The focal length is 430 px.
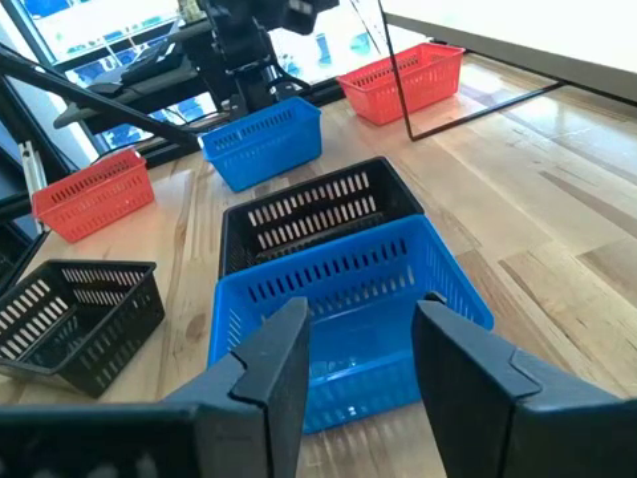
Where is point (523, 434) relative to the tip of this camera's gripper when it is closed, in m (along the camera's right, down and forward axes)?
(0.016, 0.008, -0.052)

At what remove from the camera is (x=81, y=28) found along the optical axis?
273.6 cm

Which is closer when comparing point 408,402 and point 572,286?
point 408,402

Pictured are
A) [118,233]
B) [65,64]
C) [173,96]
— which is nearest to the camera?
[118,233]

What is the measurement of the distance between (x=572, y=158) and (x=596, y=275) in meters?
0.157

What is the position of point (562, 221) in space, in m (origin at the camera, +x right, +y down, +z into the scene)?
(0.191, -0.014, 0.333)

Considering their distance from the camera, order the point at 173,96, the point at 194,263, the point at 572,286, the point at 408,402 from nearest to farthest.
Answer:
the point at 408,402 < the point at 572,286 < the point at 194,263 < the point at 173,96

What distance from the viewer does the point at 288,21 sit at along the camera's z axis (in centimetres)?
52.0

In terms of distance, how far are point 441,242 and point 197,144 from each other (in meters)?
0.563

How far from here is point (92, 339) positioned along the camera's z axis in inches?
12.15

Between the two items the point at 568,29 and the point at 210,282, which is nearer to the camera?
the point at 568,29

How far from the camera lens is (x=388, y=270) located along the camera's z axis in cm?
31.5

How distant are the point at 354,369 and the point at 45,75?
672 mm

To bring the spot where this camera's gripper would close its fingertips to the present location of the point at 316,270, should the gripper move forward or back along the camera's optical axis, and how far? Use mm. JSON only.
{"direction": "forward", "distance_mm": 198}

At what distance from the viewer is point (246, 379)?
2.51 inches

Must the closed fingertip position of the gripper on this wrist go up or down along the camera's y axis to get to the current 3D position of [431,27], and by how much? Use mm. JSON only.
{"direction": "up", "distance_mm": 201}

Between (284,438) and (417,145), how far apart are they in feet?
1.553

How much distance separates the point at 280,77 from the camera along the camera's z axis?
72.1 centimetres

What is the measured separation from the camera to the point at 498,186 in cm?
39.2

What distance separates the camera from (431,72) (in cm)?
55.9

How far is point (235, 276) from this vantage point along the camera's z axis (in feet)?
0.977

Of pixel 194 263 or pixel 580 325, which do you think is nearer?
pixel 580 325

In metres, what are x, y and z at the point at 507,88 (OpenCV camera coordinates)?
(0.248, -0.197, 0.558)

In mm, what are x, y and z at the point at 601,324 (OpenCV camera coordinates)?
(169, 51, 253)

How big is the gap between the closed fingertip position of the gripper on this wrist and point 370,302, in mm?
216

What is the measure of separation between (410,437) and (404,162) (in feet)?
1.045

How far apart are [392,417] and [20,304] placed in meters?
0.341
